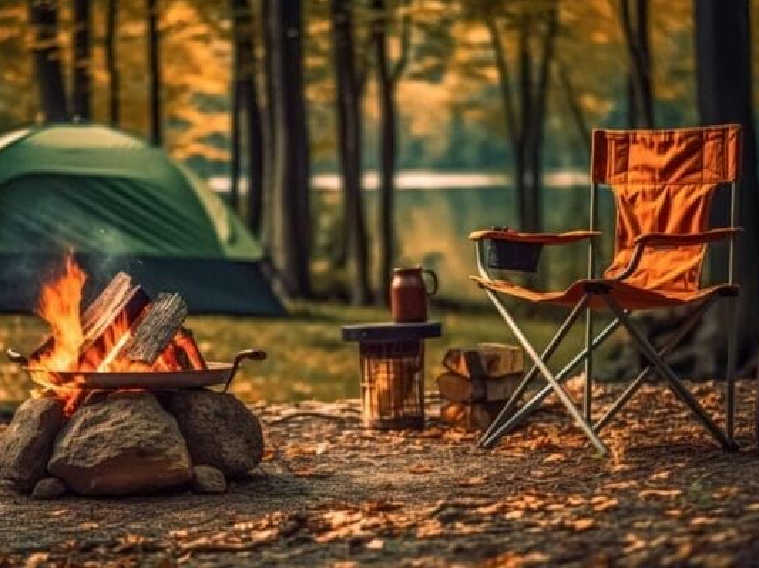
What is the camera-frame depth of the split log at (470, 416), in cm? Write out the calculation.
Edge pixels: (440, 413), (498, 413)
Physical size across the line of sight: about 23.3 cm
Apparent size = 498 - 440 = 58 px
Focal length: about 1600 px
Distance from the camera = focal length * physical size / apparent size = 1600 * 23.3 / 58 = 642.8 cm
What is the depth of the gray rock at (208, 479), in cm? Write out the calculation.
Edge pixels: (192, 483), (227, 483)
Physical size across the line of sight: about 11.6 cm
Apparent size = 227 - 192 = 35 px
Distance from the camera = focal length * physical size / apparent size = 1600 * 11.6 / 35 = 530.3 cm
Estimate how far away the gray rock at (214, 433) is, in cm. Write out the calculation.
Edge pixels: (165, 395), (259, 464)
Physical size across the line of sight: about 39.6 cm
Apparent size = sqrt((259 - 165)^2 + (464 - 395)^2) = 117 px
Distance from the camera = focal length * physical size / apparent size = 1600 * 39.6 / 117 = 541.5 cm
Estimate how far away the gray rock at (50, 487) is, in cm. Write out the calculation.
Edge pixels: (32, 490), (66, 490)
Physical size across the line of sight: about 11.1 cm
Apparent size = 66 - 32 = 34 px
Distance from the camera = focal length * physical size / apparent size = 1600 * 11.1 / 34 = 522.4 cm
